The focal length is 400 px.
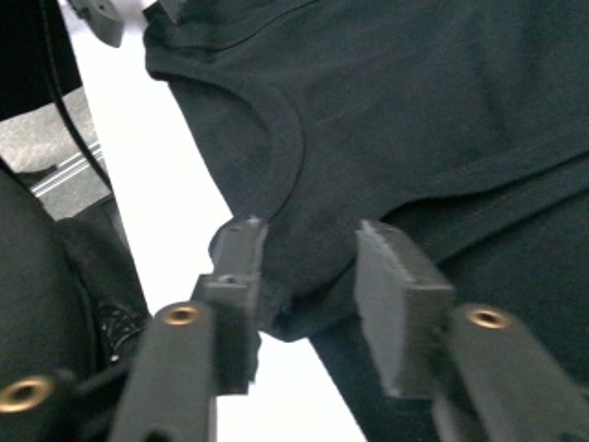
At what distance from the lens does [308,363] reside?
0.140 m

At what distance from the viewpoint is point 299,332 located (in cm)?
13.8

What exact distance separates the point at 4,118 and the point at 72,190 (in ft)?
1.015

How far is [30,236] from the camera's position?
0.759 feet

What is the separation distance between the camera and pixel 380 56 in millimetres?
209

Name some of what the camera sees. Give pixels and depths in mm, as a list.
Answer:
- garment [477,111]: 177 mm

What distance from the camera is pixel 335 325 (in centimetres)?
13.8

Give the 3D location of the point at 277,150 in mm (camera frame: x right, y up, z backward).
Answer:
(-9, 34, -194)

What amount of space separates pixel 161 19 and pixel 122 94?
0.217ft

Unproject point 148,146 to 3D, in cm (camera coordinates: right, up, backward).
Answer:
(-8.5, 4.3, -22.7)

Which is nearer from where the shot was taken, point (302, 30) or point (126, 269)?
point (302, 30)

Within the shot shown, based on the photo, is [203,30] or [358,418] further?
[203,30]

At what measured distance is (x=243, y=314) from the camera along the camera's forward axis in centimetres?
7.3

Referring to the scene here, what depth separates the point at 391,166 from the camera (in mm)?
176

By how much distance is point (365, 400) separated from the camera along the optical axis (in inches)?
4.77

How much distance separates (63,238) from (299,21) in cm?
20.7

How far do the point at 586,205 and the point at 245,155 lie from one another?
138 millimetres

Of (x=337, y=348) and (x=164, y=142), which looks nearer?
(x=337, y=348)
